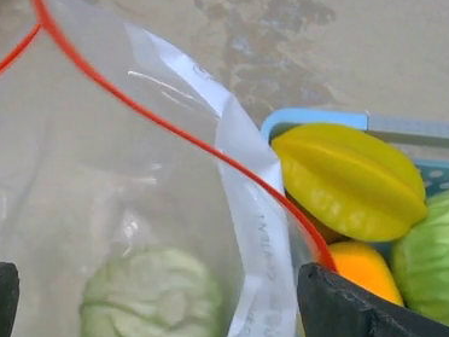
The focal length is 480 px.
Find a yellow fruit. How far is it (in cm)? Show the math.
Pixel: (360, 186)
Opposite edges: (326, 226), (368, 136)
Apparent size = sqrt((368 - 326)^2 + (226 - 136)^2) = 99 px
Real size ≈ 5.9 cm
Distance from the camera = focal length * real size / apparent size = 480 * 5.9 / 99 = 28.6 cm
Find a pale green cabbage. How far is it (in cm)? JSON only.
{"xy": [153, 319], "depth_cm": 26.0}
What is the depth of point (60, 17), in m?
0.432
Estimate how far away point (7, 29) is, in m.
0.436
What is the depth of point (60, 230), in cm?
37.4
